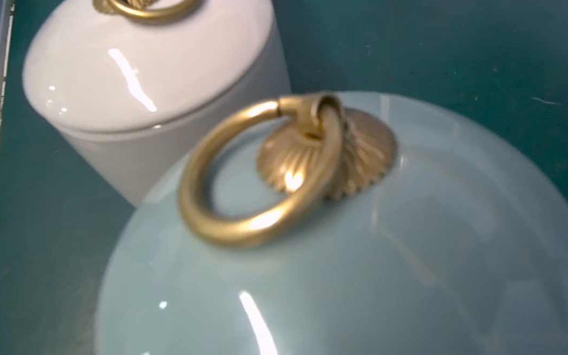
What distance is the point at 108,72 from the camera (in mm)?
103

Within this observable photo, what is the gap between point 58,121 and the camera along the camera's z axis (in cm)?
10.8

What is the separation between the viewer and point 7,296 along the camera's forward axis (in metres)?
0.170

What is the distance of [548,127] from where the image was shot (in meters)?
0.166

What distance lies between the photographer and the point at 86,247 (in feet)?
0.574

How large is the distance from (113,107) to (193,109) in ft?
0.067

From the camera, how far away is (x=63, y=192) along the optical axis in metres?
0.191

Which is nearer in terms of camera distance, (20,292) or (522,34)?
(20,292)

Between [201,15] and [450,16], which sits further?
[450,16]

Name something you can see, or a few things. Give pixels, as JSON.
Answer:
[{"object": "brass ring", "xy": [257, 180]}]

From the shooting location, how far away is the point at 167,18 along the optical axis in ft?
0.327

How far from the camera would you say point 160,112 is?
3.97 inches

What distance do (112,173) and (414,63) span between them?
0.163 m

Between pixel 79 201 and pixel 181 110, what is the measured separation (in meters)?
0.111

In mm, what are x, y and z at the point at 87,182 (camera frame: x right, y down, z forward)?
(-92, 0, 192)

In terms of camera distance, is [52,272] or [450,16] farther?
[450,16]

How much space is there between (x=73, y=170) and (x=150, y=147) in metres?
0.109

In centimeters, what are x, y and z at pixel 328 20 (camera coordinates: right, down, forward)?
(3.0, -9.9, 22.9)
